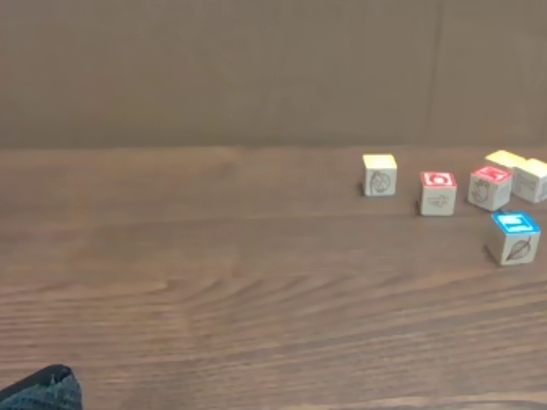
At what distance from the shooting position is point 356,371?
1.033ft

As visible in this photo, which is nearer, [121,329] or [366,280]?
[121,329]

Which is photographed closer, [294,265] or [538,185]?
[294,265]

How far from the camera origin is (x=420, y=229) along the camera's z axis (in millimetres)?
449

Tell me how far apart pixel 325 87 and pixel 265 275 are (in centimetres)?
27.1

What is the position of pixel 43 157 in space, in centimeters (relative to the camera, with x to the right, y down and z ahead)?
(-24.3, -5.1, 61.0)

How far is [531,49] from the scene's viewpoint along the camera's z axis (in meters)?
0.555

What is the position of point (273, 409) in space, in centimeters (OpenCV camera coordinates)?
(0.1, 11.3, 29.6)

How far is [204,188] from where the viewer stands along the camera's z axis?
0.530 m

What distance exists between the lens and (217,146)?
63.0 cm

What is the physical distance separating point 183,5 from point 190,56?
0.051 m

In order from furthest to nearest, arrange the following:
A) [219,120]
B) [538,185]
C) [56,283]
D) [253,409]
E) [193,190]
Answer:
[219,120]
[193,190]
[538,185]
[56,283]
[253,409]

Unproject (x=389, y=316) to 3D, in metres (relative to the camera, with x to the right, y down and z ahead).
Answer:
(0.080, 0.076, 0.355)

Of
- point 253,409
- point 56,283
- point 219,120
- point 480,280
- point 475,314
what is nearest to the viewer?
point 253,409

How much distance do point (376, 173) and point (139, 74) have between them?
28.3 centimetres

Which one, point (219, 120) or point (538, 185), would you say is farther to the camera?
point (219, 120)

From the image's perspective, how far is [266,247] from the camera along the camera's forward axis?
0.435 metres

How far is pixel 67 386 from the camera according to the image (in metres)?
0.088

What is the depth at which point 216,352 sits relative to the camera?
0.337 metres

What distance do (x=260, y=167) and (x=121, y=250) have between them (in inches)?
7.12

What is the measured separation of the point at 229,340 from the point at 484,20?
430mm

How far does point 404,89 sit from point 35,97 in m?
0.403

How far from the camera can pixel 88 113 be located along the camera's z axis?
621 millimetres
